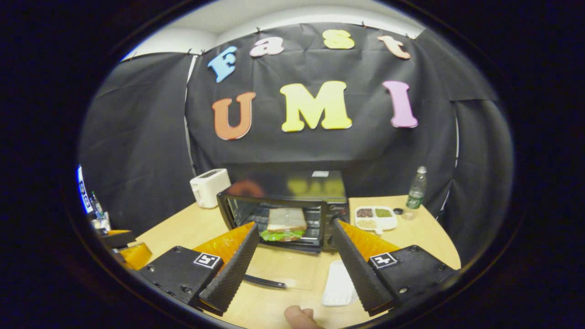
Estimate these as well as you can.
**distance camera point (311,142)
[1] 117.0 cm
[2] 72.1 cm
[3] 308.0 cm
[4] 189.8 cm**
2

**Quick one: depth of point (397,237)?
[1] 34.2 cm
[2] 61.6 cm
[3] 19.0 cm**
1

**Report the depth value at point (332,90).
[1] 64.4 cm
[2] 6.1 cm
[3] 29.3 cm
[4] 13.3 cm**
1

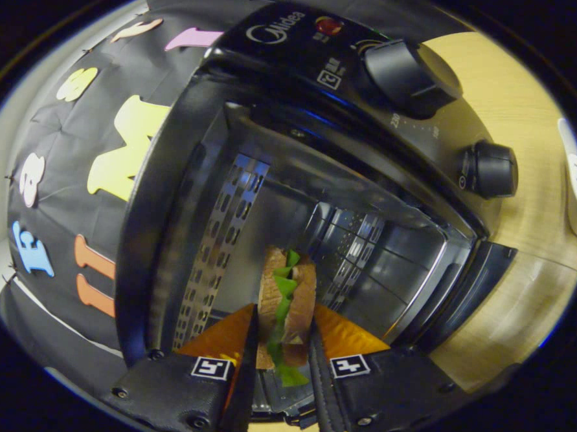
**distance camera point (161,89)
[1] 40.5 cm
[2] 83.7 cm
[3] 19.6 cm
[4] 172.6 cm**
1

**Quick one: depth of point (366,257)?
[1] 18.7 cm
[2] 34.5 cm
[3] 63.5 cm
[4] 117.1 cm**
1

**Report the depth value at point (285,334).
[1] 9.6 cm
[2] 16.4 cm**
1

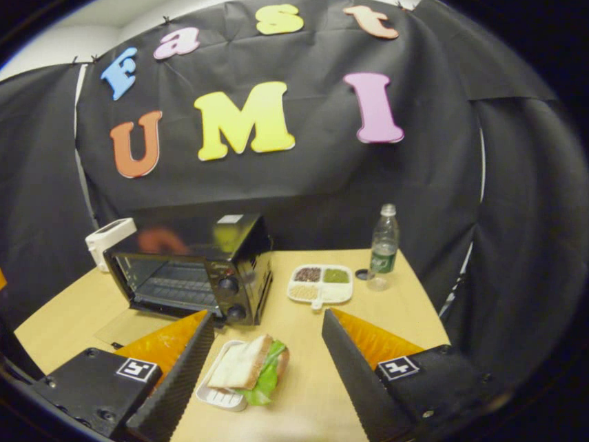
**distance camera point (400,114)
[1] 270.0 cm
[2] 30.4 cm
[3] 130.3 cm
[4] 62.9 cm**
4

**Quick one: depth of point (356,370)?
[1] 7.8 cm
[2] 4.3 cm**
1

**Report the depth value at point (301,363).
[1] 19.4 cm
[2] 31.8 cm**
2

